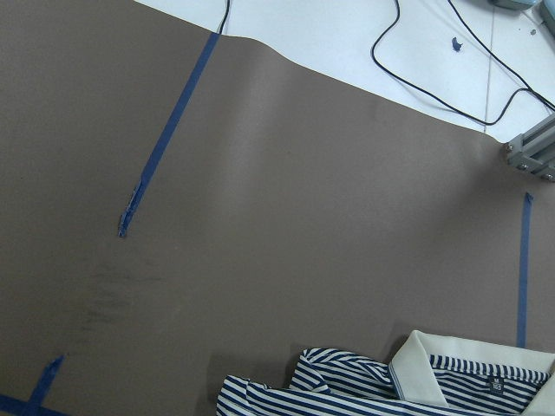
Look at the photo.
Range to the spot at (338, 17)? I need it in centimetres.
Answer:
65
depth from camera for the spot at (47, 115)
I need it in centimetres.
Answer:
38
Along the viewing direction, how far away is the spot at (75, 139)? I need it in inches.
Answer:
15
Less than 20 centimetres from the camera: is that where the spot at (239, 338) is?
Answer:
no
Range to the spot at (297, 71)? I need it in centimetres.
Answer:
46
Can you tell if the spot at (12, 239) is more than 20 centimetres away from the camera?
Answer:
yes
